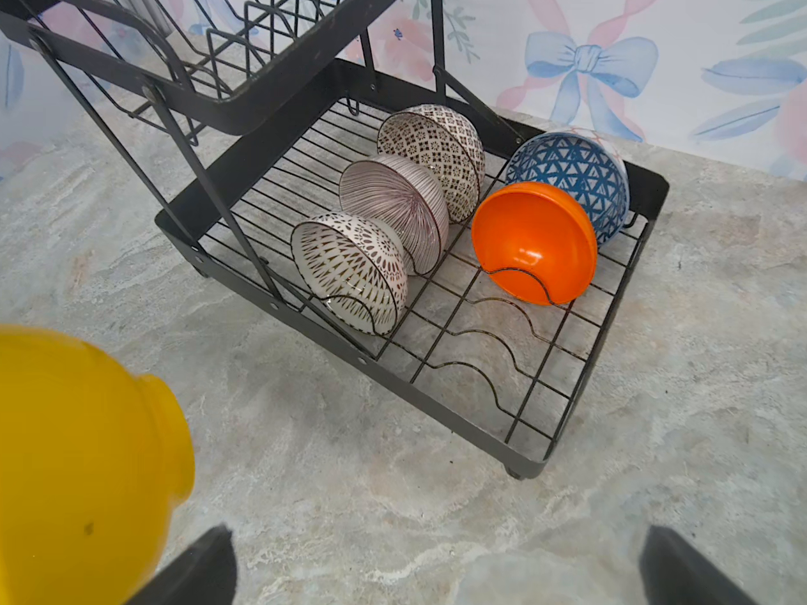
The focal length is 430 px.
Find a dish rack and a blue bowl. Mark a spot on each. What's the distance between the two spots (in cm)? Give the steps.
Dish rack: at (487, 359), depth ~ 39.2 cm
Blue bowl: at (563, 160), depth ~ 36.7 cm
Difference across the image ~ 17.5 cm
Depth difference = 39.2 - 36.7 = 2.5 cm
Total distance = sqrt(difference across the image**2 + depth difference**2) = sqrt(17.5**2 + 2.5**2) = 17.7 cm
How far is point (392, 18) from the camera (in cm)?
54.1
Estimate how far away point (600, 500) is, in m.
0.34
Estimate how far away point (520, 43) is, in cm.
50.0
